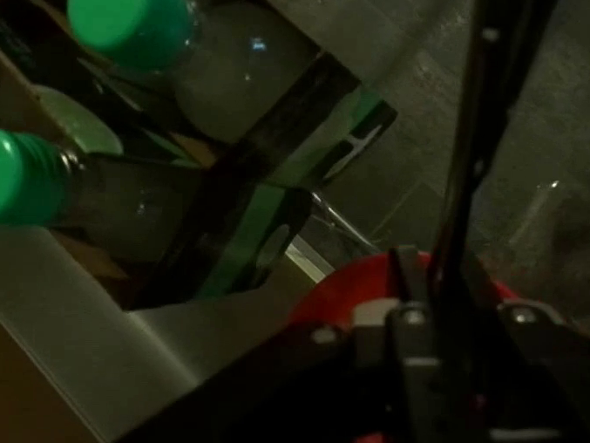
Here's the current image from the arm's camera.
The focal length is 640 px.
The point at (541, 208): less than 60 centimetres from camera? No
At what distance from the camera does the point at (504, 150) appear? Approx. 103.8 centimetres
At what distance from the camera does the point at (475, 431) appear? Approx. 8.7 centimetres
